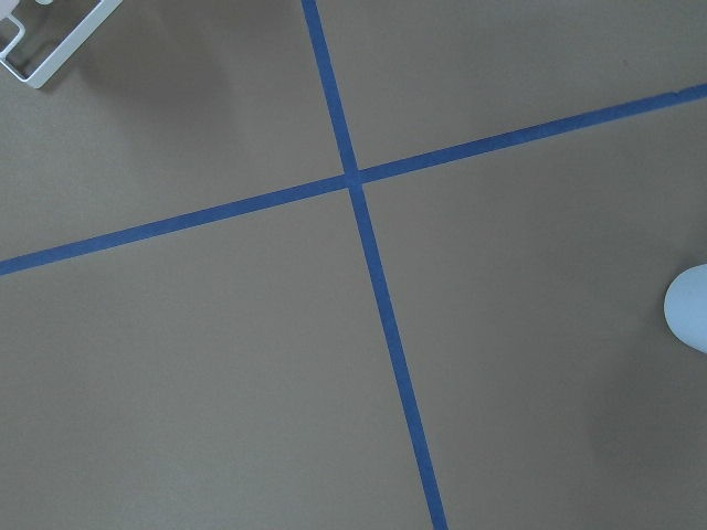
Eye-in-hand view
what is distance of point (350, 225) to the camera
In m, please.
Roughly 0.365 metres.
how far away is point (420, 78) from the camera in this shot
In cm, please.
Roughly 36.3 centimetres.
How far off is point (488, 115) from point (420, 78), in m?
Roughly 0.055 metres.
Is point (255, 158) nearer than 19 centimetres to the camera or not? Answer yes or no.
No.
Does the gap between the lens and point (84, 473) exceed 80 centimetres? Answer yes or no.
No.
